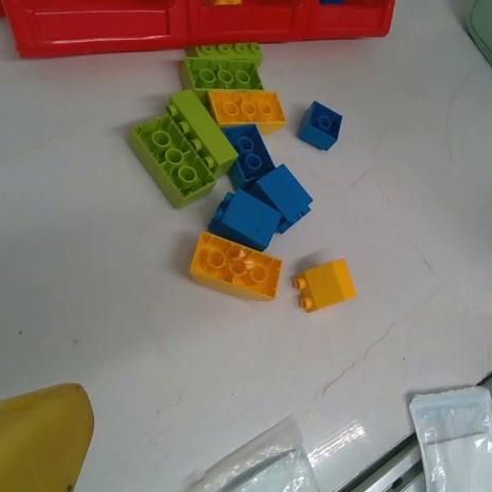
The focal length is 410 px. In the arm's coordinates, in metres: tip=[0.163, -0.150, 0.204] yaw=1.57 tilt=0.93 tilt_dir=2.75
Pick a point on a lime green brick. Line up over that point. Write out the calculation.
Lime green brick: pixel (194, 119)
Spot straight below the gripper: (155, 413)
Gap right in the picture ≈ 0.000 m
Gap up in the picture ≈ 0.200 m
Picture right, in the arm's axes = (cos(yaw), sin(yaw)) = (cos(1.57), sin(1.57)) = (0.001, 1.000)
Picture up, in the arm's axes = (-sin(yaw), cos(yaw)) = (-1.000, 0.001)
Move = gap right × picture right + gap up × picture up = 0.000 × (0.001, 1.000) + 0.200 × (-1.000, 0.001) = (-0.200, 0.000) m
Goal = tip + move = (0.163, -0.150) + (-0.200, 0.000) = (-0.037, -0.150) m
Length of the move = √((-0.200)² + 0.000²) = 0.200 m
Lined up to begin with (within 0.02 m)? 0.200 ≥ 0.02, so no
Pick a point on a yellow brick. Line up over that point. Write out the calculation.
Yellow brick: pixel (326, 285)
Spot straight below the gripper: (155, 413)
Gap right in the picture ≈ 0.112 m
Gap up in the picture ≈ 0.091 m
Picture right, in the arm's axes = (cos(yaw), sin(yaw)) = (cos(1.57), sin(1.57)) = (0.001, 1.000)
Picture up, in the arm's axes = (-sin(yaw), cos(yaw)) = (-1.000, 0.001)
Move = gap right × picture right + gap up × picture up = 0.112 × (0.001, 1.000) + 0.091 × (-1.000, 0.001) = (-0.091, 0.112) m
Goal = tip + move = (0.163, -0.150) + (-0.091, 0.112) = (0.072, -0.038) m
Length of the move = √((-0.091)² + 0.112²) = 0.144 m
Lined up to begin with (within 0.02 m)? 0.144 ≥ 0.02, so no
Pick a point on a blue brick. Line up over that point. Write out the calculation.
Blue brick: pixel (244, 220)
Spot straight below the gripper: (155, 413)
Gap right in the picture ≈ 0.042 m
Gap up in the picture ≈ 0.128 m
Picture right, in the arm's axes = (cos(yaw), sin(yaw)) = (cos(1.57), sin(1.57)) = (0.001, 1.000)
Picture up, in the arm's axes = (-sin(yaw), cos(yaw)) = (-1.000, 0.001)
Move = gap right × picture right + gap up × picture up = 0.042 × (0.001, 1.000) + 0.128 × (-1.000, 0.001) = (-0.128, 0.042) m
Goal = tip + move = (0.163, -0.150) + (-0.128, 0.042) = (0.035, -0.108) m
Length of the move = √((-0.128)² + 0.042²) = 0.135 m
Lined up to begin with (within 0.02 m)? 0.135 ≥ 0.02, so no
